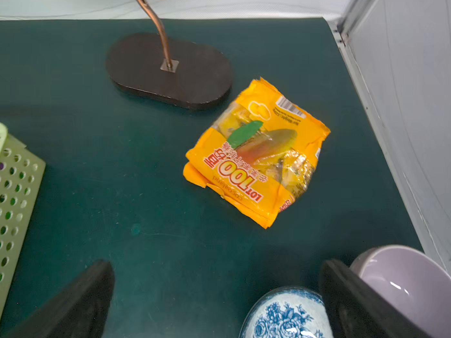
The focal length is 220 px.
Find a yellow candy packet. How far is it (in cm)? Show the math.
Pixel: (252, 157)
Edge pixels: (225, 199), (295, 105)
Apparent size = sqrt((295 - 225)^2 + (199 - 105)^2) = 117 px
Actual size ≈ 16.3 cm
Depth = focal length * actual size / apparent size = 220 * 16.3 / 117 = 30.6 cm
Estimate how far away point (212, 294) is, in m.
0.264
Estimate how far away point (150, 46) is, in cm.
39.1
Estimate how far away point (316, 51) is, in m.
0.443
